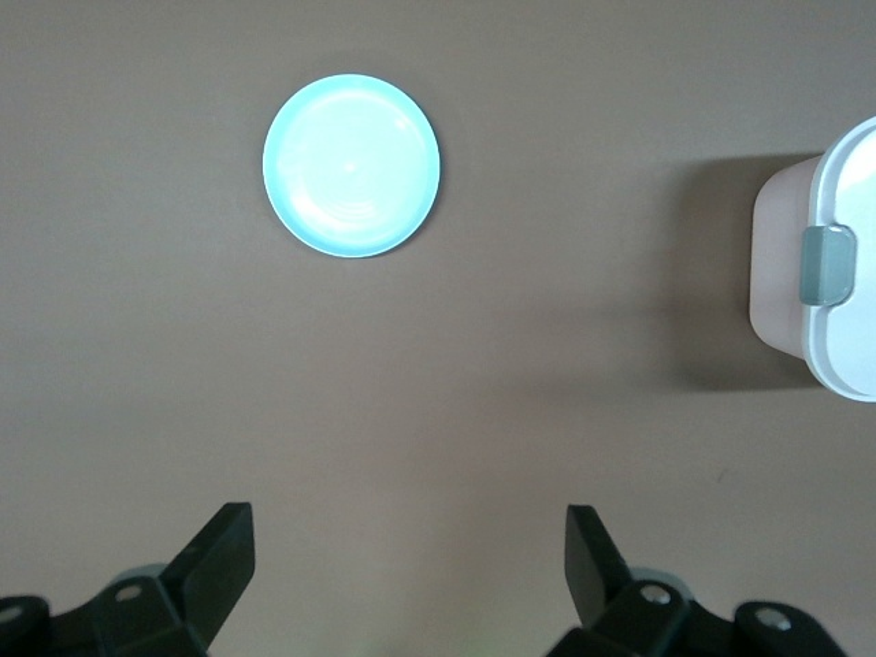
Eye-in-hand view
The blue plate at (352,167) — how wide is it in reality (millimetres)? 186 millimetres
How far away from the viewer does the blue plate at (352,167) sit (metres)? 0.561 metres
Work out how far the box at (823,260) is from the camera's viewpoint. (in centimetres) 42.7 centimetres
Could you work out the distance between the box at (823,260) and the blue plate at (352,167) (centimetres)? 44.2 centimetres
